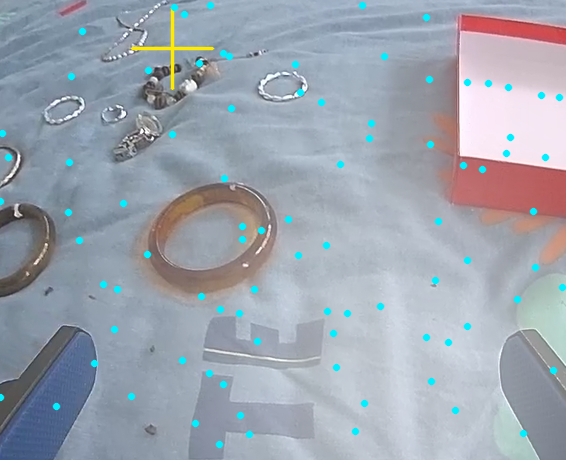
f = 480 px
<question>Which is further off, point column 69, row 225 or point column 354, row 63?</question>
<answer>Point column 354, row 63.</answer>
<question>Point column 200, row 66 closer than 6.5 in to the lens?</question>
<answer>Nope.</answer>
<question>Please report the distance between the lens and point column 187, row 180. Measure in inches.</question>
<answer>12 in.</answer>
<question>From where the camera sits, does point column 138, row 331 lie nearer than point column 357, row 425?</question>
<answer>Nope.</answer>
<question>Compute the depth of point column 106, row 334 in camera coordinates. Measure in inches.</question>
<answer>9 in.</answer>
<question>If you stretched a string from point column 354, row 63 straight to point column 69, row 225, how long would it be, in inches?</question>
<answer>10 in.</answer>
